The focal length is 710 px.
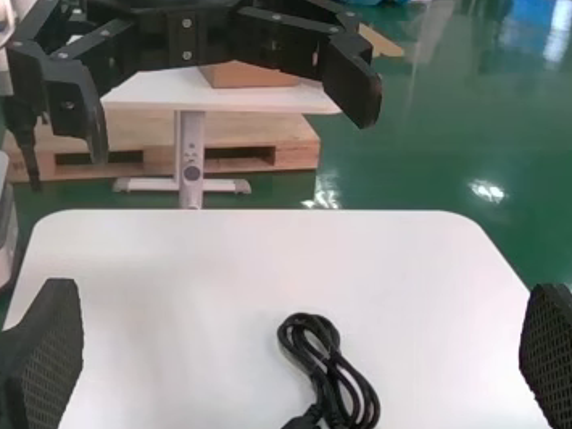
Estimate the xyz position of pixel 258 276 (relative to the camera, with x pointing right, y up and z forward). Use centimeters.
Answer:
(-3.2, -7.2, 80.3)

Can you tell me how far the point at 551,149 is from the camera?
303.7cm

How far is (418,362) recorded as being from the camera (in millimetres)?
680

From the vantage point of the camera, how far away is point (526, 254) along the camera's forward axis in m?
2.341

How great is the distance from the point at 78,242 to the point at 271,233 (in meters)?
0.242

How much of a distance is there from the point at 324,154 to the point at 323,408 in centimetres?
244.2

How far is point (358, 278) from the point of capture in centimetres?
80.2

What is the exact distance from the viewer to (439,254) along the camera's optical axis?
33.05 inches

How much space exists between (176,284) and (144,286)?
0.119 feet

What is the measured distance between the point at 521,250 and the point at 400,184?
57.2 cm

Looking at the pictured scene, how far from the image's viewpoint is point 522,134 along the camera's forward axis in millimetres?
3168

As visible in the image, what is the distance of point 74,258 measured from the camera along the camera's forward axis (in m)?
0.837

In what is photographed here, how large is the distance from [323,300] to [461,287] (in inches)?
6.17

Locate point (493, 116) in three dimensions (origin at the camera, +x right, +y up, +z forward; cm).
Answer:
(96.4, 44.8, 333.5)

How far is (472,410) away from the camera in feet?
2.047

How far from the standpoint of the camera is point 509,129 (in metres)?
3.214

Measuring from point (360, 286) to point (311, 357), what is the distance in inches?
5.67

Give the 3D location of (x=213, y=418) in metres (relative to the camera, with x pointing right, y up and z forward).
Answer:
(-0.065, -0.182, 0.616)
